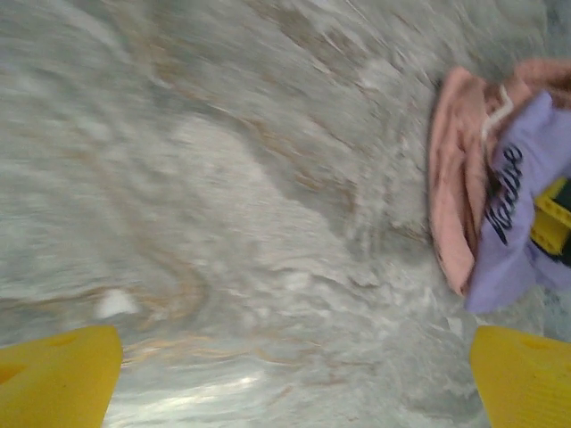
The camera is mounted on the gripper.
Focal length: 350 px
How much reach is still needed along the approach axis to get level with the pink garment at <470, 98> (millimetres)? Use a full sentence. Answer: In the gripper's forward direction, the gap from the tips to the pink garment at <470, 98> measures 313 millimetres.
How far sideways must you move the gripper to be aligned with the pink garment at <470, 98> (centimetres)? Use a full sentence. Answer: The left/right displacement of the pink garment at <470, 98> relative to the tool tip is 18.4 centimetres to the right.
